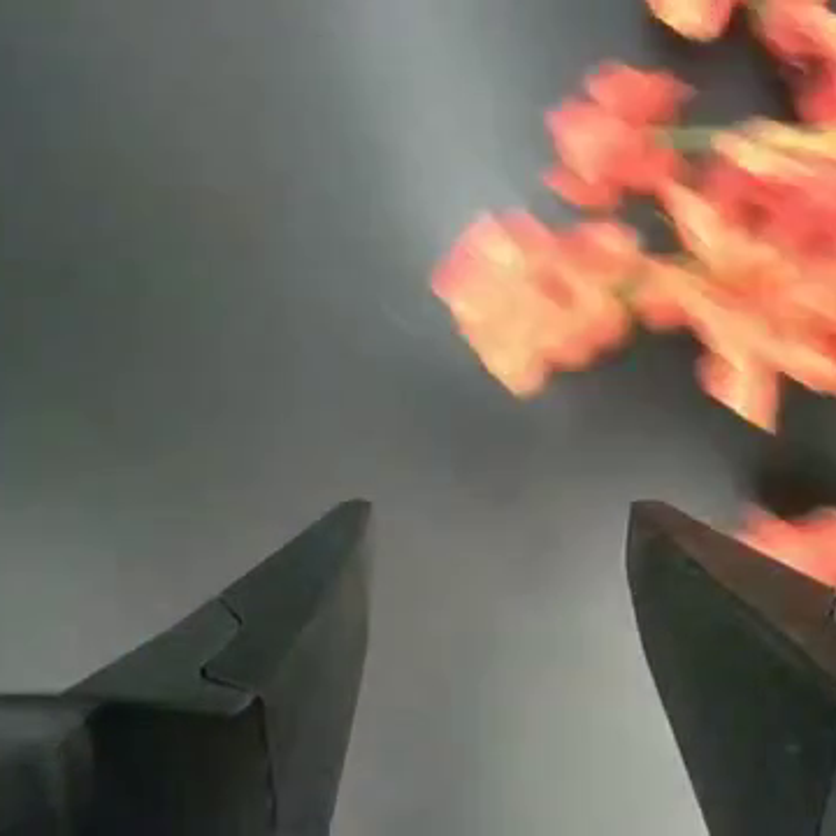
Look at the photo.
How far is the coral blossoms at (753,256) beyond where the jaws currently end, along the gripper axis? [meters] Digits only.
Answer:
0.056
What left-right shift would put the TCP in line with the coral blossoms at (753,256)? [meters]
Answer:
0.050 right
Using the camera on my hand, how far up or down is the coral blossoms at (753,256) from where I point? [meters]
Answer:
0.032 up
